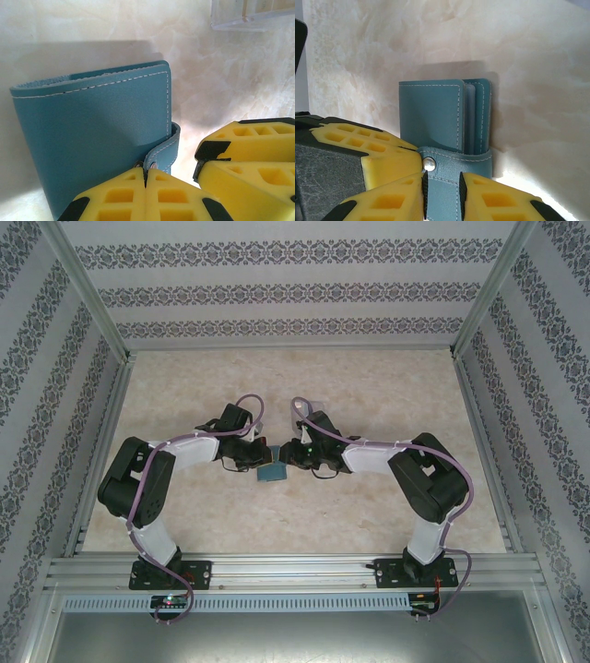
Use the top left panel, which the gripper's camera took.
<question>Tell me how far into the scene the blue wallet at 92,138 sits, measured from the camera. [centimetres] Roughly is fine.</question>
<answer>Estimated at 8 cm.</answer>
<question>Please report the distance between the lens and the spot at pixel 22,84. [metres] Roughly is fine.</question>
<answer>Looks like 0.07 m.</answer>
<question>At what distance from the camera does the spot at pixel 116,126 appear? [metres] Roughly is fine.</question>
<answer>Estimated at 0.08 m.</answer>
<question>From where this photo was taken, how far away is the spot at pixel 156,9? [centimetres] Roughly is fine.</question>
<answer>Maybe 10 cm.</answer>
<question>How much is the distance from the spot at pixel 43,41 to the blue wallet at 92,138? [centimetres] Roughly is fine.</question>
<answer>Somewhere around 4 cm.</answer>
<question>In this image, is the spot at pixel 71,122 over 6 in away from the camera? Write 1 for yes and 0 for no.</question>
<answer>0</answer>
